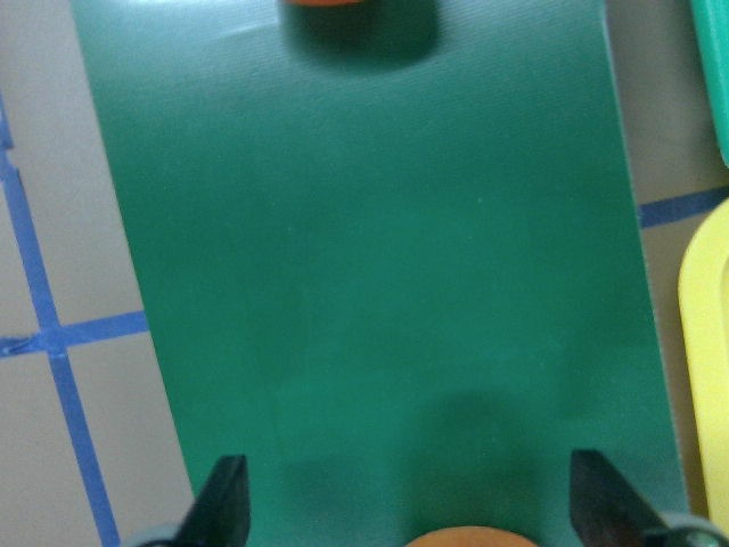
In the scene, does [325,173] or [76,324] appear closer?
[325,173]

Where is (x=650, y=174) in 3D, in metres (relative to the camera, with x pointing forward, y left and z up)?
(0.209, -0.112, 0.039)

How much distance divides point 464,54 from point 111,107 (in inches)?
4.10

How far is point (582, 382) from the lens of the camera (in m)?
0.15

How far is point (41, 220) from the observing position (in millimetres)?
240

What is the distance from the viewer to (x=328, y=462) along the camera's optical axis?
164 millimetres

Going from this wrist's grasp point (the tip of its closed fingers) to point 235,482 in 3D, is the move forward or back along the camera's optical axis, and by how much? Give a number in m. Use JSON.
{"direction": "back", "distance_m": 0.028}

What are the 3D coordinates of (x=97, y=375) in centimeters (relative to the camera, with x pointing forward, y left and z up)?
(24.6, 12.5, -4.7)

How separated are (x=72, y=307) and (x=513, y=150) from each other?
206 millimetres

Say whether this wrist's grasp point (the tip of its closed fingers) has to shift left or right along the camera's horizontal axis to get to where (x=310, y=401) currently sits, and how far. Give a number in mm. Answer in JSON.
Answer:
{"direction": "left", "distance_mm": 29}

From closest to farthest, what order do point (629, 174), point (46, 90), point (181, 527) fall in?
point (181, 527) → point (629, 174) → point (46, 90)

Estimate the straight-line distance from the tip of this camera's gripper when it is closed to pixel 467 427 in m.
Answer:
0.02

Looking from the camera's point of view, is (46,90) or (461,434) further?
(46,90)

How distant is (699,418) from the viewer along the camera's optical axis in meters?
0.19

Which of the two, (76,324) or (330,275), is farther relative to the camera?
(76,324)

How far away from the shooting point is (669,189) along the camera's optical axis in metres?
0.21

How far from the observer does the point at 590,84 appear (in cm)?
14.5

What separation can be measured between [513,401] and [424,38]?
0.353ft

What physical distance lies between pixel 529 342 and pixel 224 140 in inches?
4.21

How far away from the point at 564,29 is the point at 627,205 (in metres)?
0.05

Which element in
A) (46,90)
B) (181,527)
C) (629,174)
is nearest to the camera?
(181,527)

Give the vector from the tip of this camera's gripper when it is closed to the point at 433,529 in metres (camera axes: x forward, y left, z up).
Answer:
(0.003, -0.009, -0.021)

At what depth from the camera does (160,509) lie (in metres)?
0.25

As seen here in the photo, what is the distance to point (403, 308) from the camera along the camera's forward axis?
157 mm

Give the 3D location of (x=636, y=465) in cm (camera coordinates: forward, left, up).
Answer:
(15.5, -7.9, -5.6)

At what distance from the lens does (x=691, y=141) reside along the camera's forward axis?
20.5cm

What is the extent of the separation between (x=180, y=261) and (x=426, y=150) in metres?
0.08
